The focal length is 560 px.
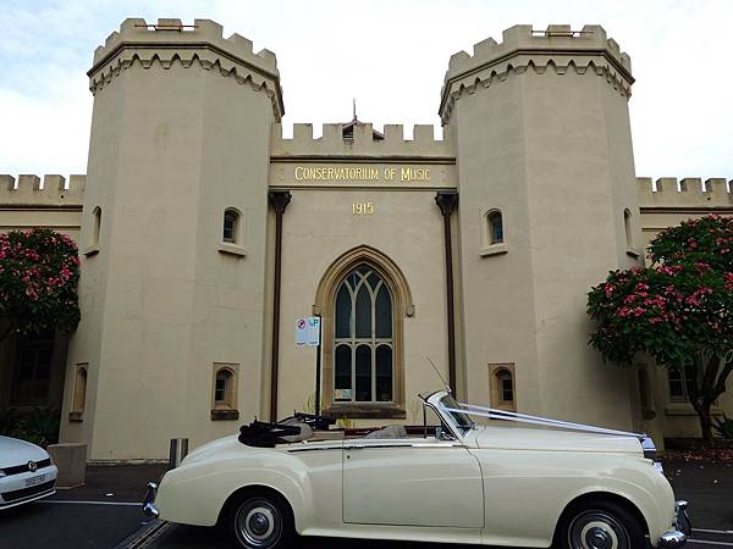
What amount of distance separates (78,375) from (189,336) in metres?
2.50

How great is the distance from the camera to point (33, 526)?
5.77 m

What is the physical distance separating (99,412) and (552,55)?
1175 centimetres

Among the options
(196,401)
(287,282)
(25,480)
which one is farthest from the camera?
(287,282)

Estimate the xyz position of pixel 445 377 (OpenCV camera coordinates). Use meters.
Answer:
(1.70, 2.23, 12.18)

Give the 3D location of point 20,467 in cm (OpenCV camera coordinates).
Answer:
(-376, 210, 614)

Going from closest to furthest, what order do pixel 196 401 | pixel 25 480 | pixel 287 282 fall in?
1. pixel 25 480
2. pixel 196 401
3. pixel 287 282

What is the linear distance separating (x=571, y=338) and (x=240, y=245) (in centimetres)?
703

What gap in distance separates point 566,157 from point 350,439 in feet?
29.6

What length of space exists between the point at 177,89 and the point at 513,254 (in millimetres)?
7872

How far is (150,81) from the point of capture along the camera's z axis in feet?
39.5

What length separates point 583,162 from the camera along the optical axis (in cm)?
1189

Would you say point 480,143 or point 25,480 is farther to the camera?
point 480,143

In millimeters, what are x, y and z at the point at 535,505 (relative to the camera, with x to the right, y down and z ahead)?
(1323, 1810, 4414)

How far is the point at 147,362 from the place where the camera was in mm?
10734

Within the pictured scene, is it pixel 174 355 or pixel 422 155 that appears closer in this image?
pixel 174 355

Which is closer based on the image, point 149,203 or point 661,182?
point 149,203

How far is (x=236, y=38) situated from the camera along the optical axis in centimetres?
1249

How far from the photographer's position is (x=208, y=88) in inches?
472

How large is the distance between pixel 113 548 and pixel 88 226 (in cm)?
871

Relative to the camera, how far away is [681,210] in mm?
13977

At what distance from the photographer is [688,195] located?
46.2 feet

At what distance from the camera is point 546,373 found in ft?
35.9
